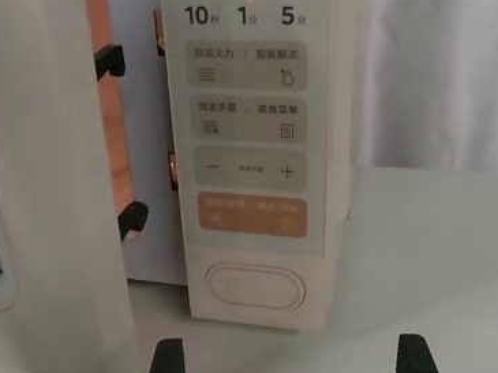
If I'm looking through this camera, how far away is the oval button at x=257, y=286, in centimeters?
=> 30.5 cm or so.
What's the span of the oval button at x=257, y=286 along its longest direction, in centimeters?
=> That's around 5.7 cm.
